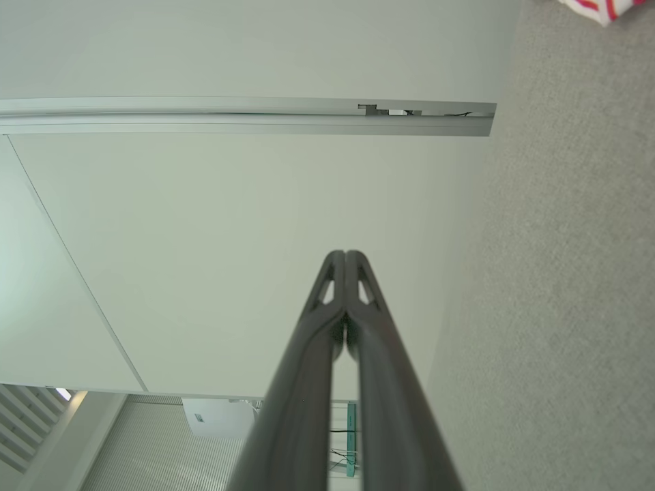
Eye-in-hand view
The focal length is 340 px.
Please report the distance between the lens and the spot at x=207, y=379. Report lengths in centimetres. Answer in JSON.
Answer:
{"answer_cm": 122.9}
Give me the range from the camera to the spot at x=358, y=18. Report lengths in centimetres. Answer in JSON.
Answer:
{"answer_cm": 53.8}
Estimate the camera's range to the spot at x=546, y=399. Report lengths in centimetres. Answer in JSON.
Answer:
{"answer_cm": 21.3}
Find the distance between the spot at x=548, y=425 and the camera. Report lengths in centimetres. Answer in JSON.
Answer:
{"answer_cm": 21.2}
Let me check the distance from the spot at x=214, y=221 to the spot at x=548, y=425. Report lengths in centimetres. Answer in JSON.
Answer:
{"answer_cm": 74.5}
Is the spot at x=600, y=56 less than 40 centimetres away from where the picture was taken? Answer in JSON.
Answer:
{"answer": true}
